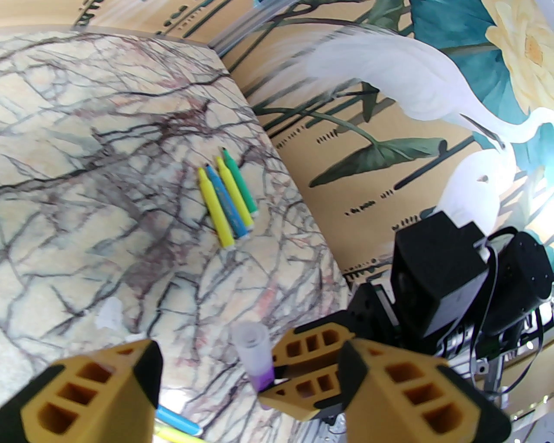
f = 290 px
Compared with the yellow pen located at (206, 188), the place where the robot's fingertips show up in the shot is lower.
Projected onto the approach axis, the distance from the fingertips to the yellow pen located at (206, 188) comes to 30.3 centimetres.
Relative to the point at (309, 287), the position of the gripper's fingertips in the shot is lower.
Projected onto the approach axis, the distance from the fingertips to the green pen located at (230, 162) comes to 38.3 centimetres.
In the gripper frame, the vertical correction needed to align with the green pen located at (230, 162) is 5.5 centimetres down.
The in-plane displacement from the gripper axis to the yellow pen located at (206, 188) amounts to 4.2 centimetres left and 6.6 centimetres down.
